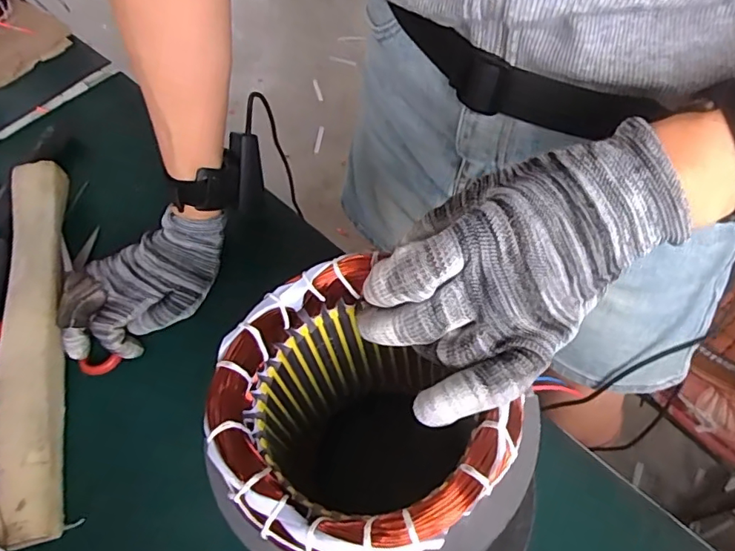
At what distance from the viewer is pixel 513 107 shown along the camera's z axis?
323mm

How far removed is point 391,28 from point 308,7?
5.676ft

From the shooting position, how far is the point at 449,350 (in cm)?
21.4

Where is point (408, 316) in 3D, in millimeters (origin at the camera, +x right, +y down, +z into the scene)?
(17, 17, 215)

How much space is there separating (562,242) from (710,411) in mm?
506

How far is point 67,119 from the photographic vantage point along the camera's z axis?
1.897ft

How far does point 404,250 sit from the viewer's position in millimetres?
203

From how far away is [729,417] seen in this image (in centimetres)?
55.4

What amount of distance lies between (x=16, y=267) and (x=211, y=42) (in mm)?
264

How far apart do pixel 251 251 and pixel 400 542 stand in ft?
1.142

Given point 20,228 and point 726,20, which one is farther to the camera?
point 20,228

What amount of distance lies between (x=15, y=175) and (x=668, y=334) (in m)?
0.611

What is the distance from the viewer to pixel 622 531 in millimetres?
335

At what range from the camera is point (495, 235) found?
200mm

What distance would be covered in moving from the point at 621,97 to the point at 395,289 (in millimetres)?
194

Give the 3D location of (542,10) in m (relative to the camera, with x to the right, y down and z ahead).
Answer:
(0.079, -0.120, 0.235)

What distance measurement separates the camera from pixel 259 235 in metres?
0.496

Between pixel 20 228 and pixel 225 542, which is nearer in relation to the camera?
pixel 225 542

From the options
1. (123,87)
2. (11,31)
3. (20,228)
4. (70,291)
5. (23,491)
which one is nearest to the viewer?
(23,491)

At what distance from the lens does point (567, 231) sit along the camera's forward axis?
0.674 feet

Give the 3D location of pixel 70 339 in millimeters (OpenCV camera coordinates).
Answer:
(-233, 50, 411)

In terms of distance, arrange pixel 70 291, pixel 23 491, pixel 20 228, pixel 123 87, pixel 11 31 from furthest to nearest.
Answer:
pixel 11 31 → pixel 123 87 → pixel 20 228 → pixel 70 291 → pixel 23 491
